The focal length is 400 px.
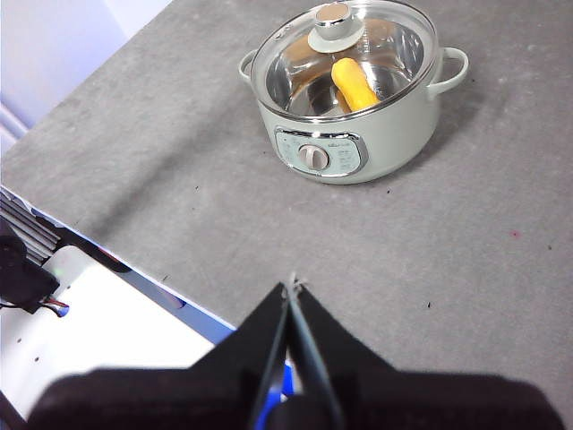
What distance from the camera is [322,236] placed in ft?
1.728

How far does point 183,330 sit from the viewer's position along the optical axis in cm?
50.5

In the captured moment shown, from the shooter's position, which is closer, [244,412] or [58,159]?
[244,412]

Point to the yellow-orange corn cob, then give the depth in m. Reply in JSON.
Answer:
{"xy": [354, 83], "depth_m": 0.543}

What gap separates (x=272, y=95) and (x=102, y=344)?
0.392 m

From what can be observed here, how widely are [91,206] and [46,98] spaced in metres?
1.015

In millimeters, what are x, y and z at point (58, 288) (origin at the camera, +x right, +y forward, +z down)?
(-334, 577, 107)

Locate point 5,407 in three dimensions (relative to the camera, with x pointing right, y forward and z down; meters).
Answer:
(-0.354, 0.491, 0.238)

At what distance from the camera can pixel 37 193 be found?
721mm

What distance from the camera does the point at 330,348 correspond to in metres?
0.088

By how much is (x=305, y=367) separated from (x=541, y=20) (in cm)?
75.4

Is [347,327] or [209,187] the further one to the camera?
[209,187]

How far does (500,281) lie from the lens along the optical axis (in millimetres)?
437

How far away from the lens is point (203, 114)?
731mm

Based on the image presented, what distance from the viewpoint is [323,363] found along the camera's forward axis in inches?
3.24

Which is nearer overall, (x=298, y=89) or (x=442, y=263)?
(x=442, y=263)

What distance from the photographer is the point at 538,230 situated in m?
0.457
